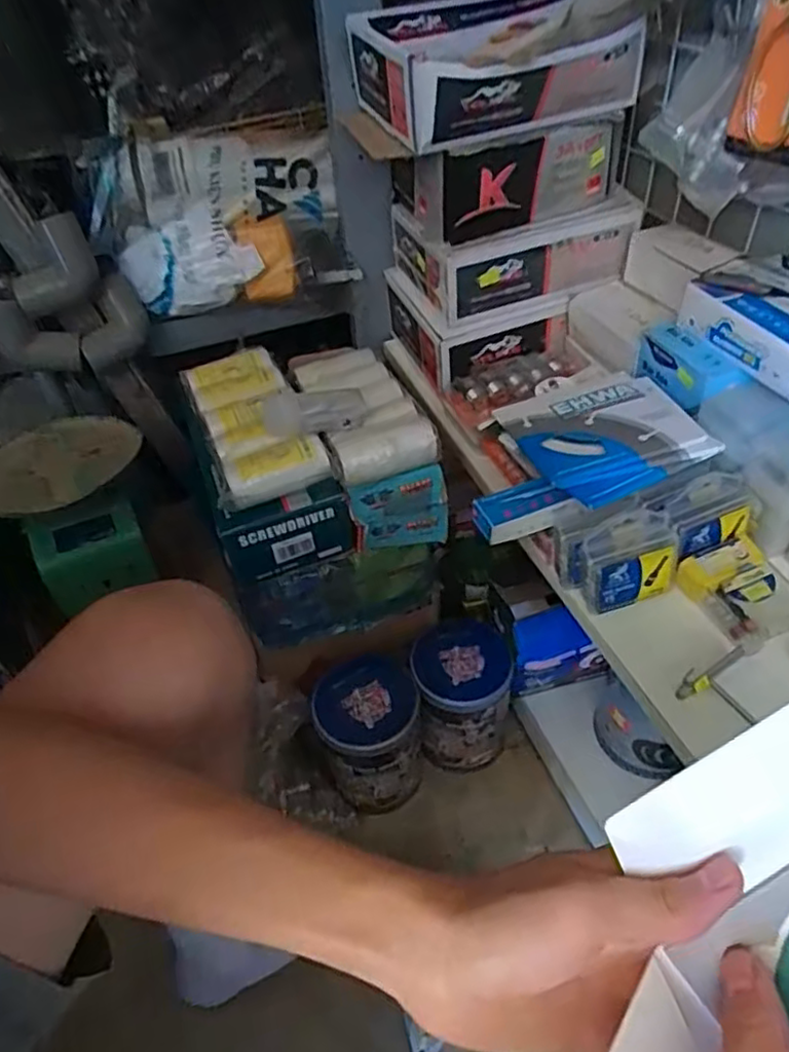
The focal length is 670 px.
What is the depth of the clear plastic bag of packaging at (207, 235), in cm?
76.3
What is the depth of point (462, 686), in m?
0.751
